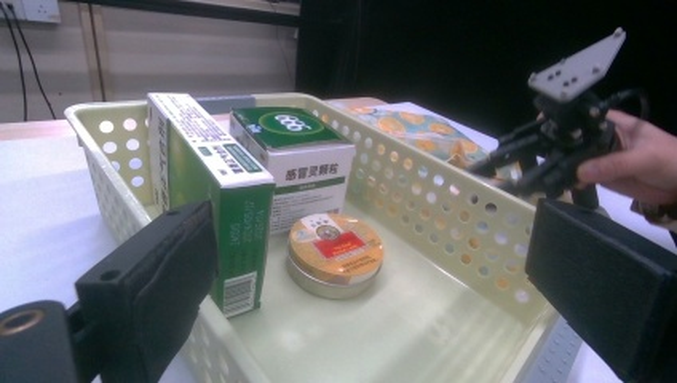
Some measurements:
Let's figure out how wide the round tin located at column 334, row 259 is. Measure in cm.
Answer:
Around 6.6 cm across.
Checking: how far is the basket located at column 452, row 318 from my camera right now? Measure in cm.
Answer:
Its depth is about 24.3 cm.
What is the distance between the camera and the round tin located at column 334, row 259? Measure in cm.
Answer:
It's roughly 23.7 cm from the lens.
